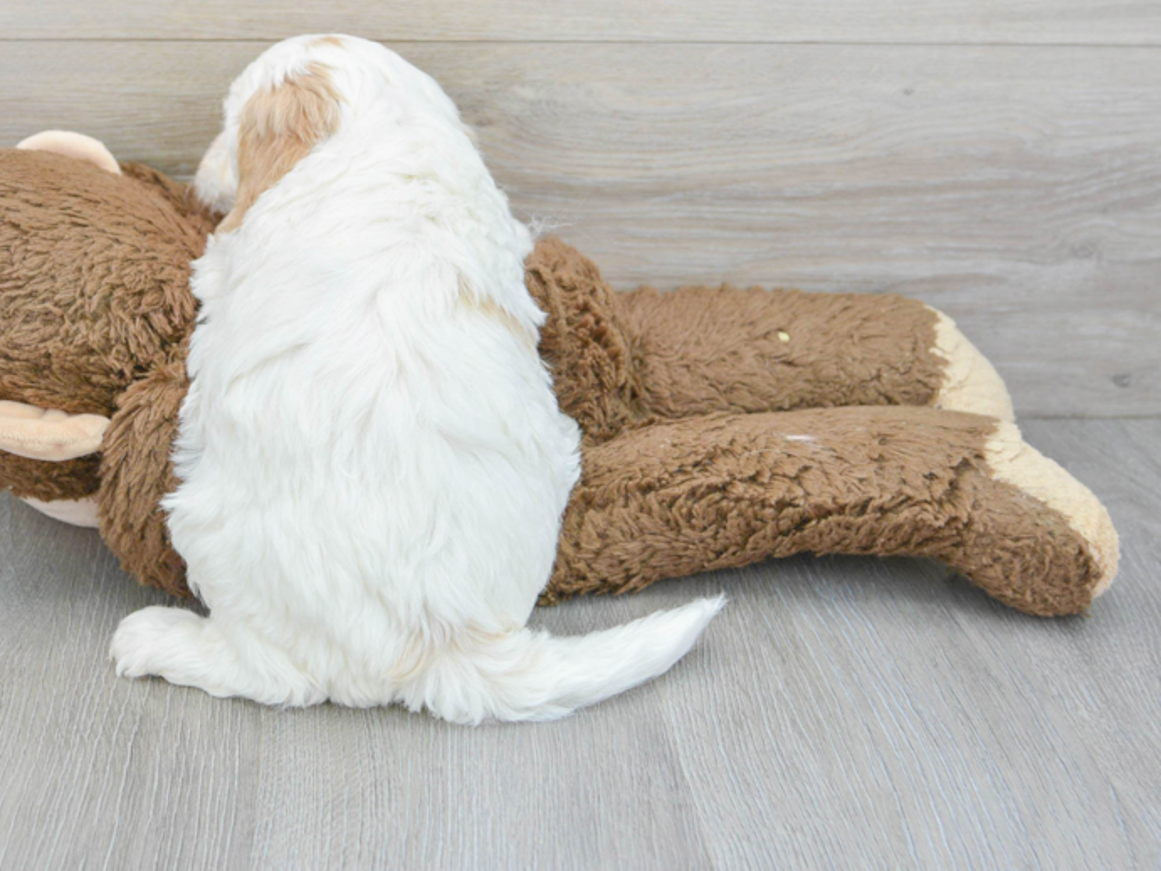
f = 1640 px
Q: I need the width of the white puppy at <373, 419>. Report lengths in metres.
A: 0.141 metres
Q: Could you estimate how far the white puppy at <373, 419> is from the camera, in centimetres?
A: 59.7 centimetres
